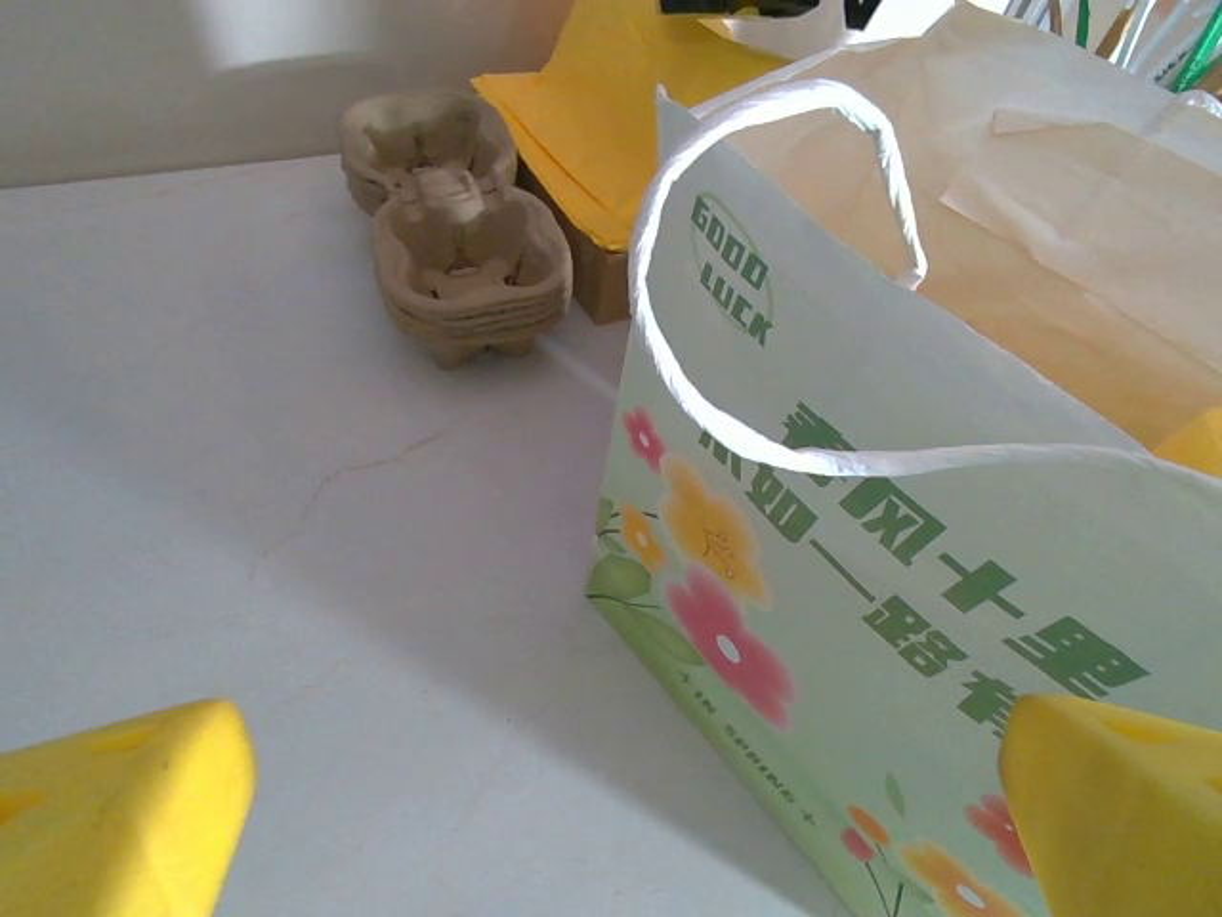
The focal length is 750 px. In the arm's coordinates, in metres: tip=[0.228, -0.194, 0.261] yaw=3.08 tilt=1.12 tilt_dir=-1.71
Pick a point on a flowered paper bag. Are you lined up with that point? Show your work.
Flowered paper bag: pixel (898, 556)
Where the gripper would land if lowered vertically: below the picture
Error right in the picture ~ 0.071 m
Error up in the picture ~ 0.057 m
Picture right, in the arm's axes = (cos(yaw), sin(yaw)) = (cos(3.08), sin(3.08)) = (-0.998, 0.062)
Picture up, in the arm's axes = (-sin(yaw), cos(yaw)) = (-0.062, -0.998)
Move = error right * picture right + error up * picture up = 0.071 * (-0.998, 0.062) + 0.057 * (-0.062, -0.998) = (-0.074, -0.052) m
New position = tip + move = (0.228, -0.194) + (-0.074, -0.052) = (0.154, -0.246) m
Distance to move = sqrt((-0.074)**2 + (-0.052)**2) = 0.090 m
Lined up (within 0.02 m)? 0.090 >= 0.02, so no
